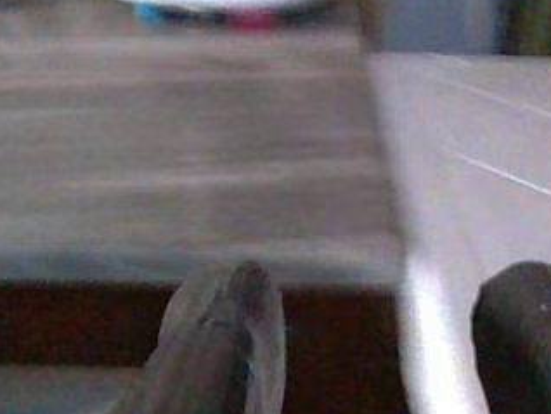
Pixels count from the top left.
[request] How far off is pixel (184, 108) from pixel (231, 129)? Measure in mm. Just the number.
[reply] 49
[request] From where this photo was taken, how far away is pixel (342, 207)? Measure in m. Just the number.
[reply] 0.34
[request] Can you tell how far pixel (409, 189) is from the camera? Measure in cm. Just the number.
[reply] 36
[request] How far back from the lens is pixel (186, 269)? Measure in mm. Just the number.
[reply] 300
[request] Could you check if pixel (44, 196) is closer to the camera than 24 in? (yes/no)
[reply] Yes.
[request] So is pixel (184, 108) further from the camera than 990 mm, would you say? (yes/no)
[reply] No.
